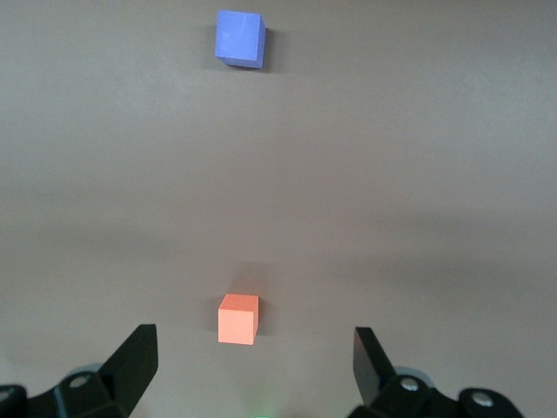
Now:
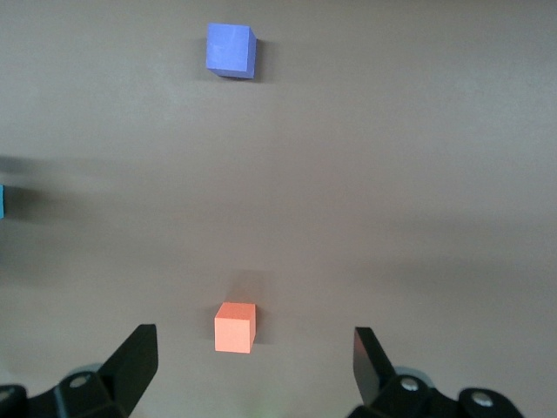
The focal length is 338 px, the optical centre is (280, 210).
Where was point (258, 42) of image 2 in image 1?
[267, 31]
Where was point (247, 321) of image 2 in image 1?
[251, 313]
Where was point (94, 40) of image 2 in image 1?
[99, 25]
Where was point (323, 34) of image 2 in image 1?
[333, 25]
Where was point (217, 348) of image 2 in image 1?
[220, 339]
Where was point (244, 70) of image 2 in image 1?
[254, 59]
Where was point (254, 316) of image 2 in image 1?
[257, 308]
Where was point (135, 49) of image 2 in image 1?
[141, 35]
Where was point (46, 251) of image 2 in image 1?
[47, 240]
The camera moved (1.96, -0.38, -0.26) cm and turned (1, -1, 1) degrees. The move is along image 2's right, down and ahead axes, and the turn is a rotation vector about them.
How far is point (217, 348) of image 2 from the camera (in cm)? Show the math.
Match in image 1: (220, 339)
Lens distortion: small
Without the rotation = (220, 339) rotated by (-1, 1, -1) degrees = (228, 346)
Disparity in x = 228 - 217 = 11 px
Pixels from centre = 228 - 280 = -52 px
Depth = (focal length × move right - pixels from centre × move ahead) / disparity = (338 × 1.96 - (-52) × (-0.26)) / 11 = (662.48 - 13.52) / 11 = 648.96 / 11 = 59.0 cm
